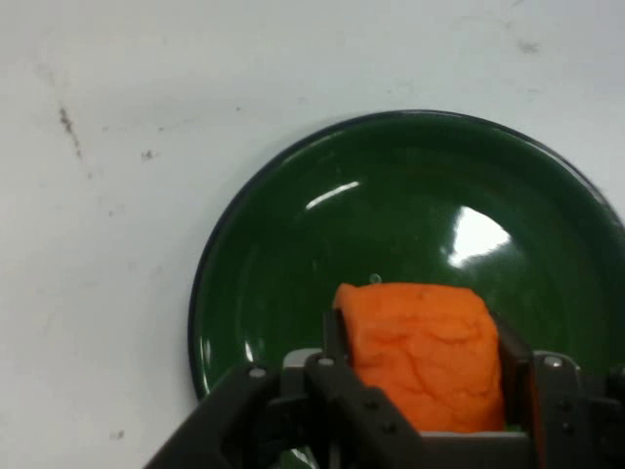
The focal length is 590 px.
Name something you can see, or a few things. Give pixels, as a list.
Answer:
- orange block [425,357]

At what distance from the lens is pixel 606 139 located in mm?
343

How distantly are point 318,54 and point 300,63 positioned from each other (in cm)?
1.2

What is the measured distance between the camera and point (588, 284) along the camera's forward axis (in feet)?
1.006

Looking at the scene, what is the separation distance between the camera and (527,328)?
1.009 ft

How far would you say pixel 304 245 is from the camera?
0.322 meters

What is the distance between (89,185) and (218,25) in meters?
0.124

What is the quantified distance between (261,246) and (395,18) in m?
0.165

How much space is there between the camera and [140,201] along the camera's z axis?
342 millimetres

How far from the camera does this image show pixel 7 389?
319 mm

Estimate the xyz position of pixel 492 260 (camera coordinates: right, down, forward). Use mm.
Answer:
(96, 14, 318)

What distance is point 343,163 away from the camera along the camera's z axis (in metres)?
0.323

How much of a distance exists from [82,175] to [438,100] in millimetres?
215

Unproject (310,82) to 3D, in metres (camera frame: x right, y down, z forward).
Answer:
(-0.002, -0.091, 0.357)

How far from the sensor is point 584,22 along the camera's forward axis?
36.5 centimetres
